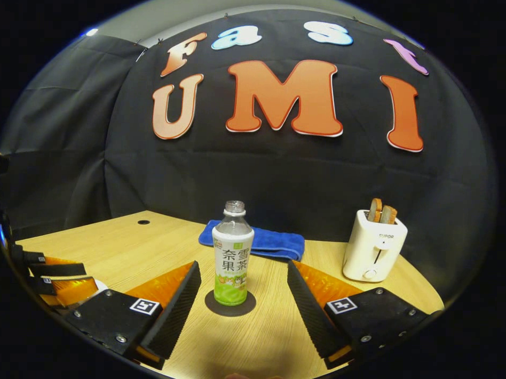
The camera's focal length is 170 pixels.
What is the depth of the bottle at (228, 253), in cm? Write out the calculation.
True size ≈ 4.4 cm
Edge pixels: (215, 253), (250, 253)
Apparent size = 250 − 215 = 35 px
Distance = focal length × true size / apparent size = 170 × 4.4 / 35 = 21.4 cm
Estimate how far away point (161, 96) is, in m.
0.582
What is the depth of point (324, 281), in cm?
9.8
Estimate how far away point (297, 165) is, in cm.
45.9
